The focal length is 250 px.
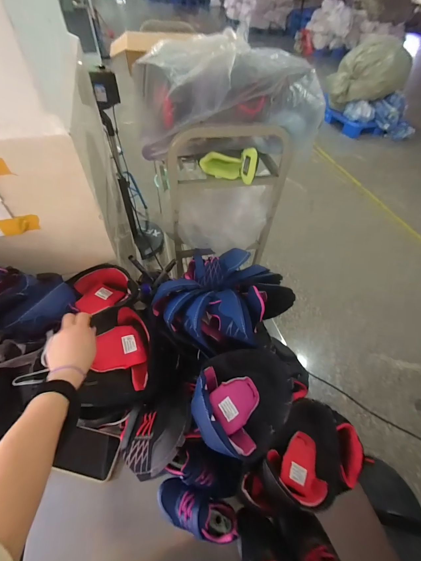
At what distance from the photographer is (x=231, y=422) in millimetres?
419

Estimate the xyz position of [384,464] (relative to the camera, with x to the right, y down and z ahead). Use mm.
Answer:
(783, 829, 1086)

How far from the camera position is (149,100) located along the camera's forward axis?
48.9 centimetres

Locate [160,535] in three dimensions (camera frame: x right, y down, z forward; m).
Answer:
(-0.107, 0.553, 0.531)

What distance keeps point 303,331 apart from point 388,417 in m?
0.60

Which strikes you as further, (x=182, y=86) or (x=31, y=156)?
(x=182, y=86)

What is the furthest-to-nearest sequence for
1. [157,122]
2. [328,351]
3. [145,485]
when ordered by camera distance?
[328,351] → [145,485] → [157,122]

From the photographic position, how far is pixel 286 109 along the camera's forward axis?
1.681ft

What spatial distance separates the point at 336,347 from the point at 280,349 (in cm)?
109.3

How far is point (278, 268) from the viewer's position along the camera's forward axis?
186.1cm

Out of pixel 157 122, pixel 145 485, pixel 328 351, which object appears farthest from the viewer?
pixel 328 351

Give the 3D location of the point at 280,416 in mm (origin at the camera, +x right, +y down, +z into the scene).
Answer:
(125, 242, 434)

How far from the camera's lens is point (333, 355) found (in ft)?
4.69

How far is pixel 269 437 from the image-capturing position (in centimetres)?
41.3

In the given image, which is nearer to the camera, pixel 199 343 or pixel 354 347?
pixel 199 343

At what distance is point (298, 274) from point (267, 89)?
1497mm

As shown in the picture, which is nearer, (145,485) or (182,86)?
(182,86)

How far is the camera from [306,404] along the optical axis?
47.4 centimetres

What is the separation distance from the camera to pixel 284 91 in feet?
1.64

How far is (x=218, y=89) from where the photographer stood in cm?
44.9

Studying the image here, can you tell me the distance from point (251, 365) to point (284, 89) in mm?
556

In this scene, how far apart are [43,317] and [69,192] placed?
23.3 centimetres

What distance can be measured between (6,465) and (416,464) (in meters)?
1.60
